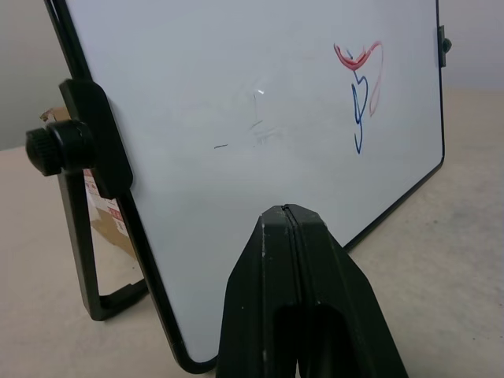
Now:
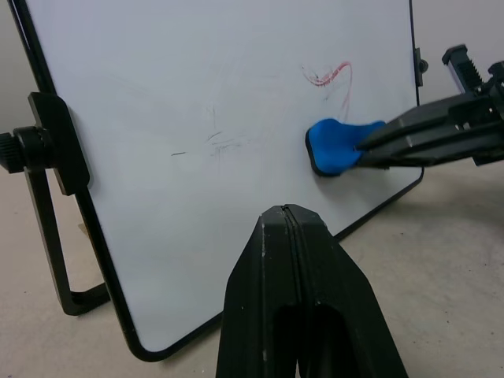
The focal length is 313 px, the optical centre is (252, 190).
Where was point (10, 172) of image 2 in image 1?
[46, 174]
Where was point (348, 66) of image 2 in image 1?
[379, 46]
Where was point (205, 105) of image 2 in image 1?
[247, 92]
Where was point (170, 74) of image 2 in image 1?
[211, 57]
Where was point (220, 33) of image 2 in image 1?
[259, 10]
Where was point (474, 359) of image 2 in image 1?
out of view
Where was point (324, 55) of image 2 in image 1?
[359, 35]
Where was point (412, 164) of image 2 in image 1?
moved
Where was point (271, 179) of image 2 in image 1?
[310, 170]
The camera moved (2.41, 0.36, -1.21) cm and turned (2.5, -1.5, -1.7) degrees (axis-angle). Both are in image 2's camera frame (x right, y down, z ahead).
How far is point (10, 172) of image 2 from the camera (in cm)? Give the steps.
Match in image 1: (46, 174)
Lens distortion: small
Without the rotation = (46, 174) rotated by (-2.5, 1.5, 1.7) degrees = (58, 182)
Disparity in x = 58 - 10 = 48 px
Pixels from centre = 58 - 252 = -194 px
Depth = (focal length * move right - pixels from centre * move ahead) / disparity = (313 * 2.41 - (-194) * (-1.21)) / 48 = (754.33 - 234.74) / 48 = 519.59 / 48 = 10.8 cm
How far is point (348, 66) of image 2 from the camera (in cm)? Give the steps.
Match in image 1: (379, 46)
Lens distortion: small
Without the rotation = (379, 46) rotated by (-2.5, 1.5, 1.7) degrees = (390, 65)
Disparity in x = 390 - 348 = 42 px
Pixels from centre = 390 - 252 = 138 px
Depth = (focal length * move right - pixels from centre * move ahead) / disparity = (313 * 2.41 - 138 * (-1.21)) / 42 = (754.33 - (-166.98)) / 42 = 921.31 / 42 = 21.9 cm
